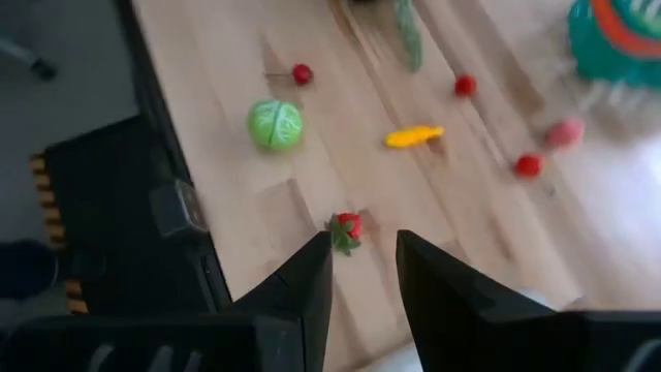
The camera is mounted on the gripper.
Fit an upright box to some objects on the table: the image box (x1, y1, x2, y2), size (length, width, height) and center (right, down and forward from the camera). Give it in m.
red cherry: [514, 154, 544, 178], [0.026, 0.021, 0.017], [0.211, -0.019, 0.353] m
red cherry: [292, 64, 314, 86], [0.019, 0.017, 0.017], [-0.031, -0.117, 0.364] m
red cherry: [454, 74, 477, 97], [0.024, 0.018, 0.019], [0.152, -0.111, 0.375] m

